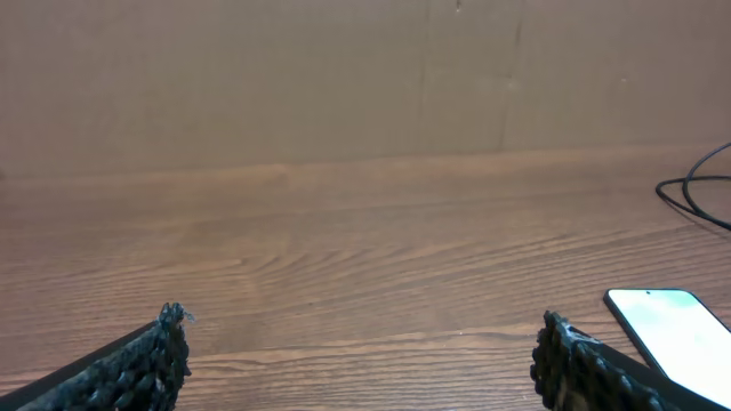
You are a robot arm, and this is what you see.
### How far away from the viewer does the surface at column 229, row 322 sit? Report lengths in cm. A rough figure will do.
Roughly 32 cm from the viewpoint.

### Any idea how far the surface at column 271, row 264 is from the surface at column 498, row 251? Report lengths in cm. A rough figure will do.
~24 cm

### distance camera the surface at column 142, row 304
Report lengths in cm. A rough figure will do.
About 34 cm from the camera.

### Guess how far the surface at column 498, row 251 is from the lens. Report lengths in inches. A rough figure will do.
It's about 16 in away.

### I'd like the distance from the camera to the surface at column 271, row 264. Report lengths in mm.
389 mm, roughly.

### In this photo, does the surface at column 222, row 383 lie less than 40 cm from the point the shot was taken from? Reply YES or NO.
YES

